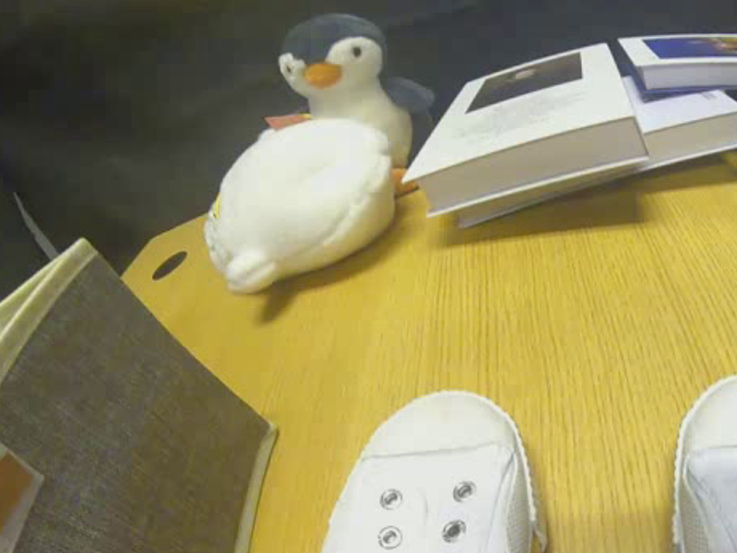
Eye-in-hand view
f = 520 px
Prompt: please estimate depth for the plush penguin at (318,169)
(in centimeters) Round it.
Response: 41 centimeters, roughly.

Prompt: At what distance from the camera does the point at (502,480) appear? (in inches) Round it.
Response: Its depth is about 6 inches.

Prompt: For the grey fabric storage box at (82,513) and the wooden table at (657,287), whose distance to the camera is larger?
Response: It's the wooden table.

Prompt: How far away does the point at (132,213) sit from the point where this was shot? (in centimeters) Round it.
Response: 89 centimeters, roughly.

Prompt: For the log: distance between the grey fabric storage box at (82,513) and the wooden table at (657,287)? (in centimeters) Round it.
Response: Close to 32 centimeters.

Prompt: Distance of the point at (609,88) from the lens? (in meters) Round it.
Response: Looks like 0.33 meters.

